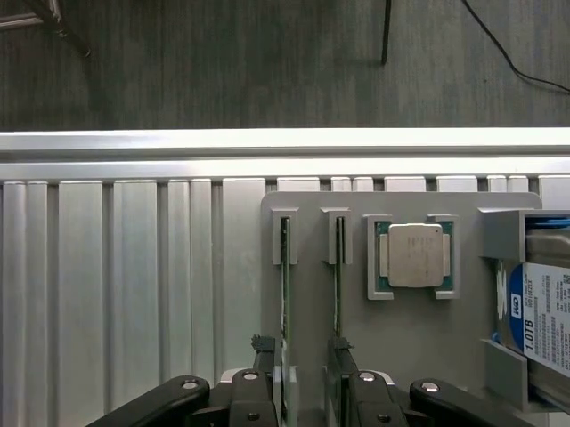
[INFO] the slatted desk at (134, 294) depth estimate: 10.0 in.
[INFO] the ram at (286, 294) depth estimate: 8.9 in.
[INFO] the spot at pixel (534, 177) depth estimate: 10.5 in.
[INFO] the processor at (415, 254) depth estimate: 9.4 in.
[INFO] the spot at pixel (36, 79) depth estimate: 42.3 in.
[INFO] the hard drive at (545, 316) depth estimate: 8.0 in.
